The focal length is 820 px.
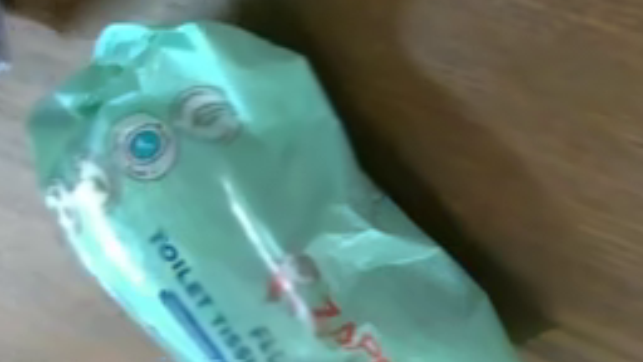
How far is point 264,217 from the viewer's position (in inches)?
6.82

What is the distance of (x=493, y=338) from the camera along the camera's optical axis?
0.177 metres

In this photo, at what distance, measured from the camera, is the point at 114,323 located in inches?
11.25

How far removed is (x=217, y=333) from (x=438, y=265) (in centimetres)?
4.9

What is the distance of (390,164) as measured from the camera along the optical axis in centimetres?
18.9

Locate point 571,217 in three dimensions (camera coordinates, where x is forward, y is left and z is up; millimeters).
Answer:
(169, -54, -8)

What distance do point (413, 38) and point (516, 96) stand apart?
2.5 cm

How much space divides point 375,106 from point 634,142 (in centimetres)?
5.9

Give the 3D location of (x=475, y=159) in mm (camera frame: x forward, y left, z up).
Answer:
(175, -34, 5)

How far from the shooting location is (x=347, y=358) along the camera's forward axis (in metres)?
0.176

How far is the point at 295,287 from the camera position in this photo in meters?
0.174

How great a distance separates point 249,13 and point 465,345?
8.9 cm

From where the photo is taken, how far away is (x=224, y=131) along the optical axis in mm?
174

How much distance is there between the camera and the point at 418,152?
0.183m

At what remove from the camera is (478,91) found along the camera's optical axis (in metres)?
0.167

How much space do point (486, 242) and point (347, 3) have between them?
6.2 centimetres

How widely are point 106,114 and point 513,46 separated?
0.280 ft

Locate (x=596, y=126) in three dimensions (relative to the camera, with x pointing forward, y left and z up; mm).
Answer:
(156, -55, 11)
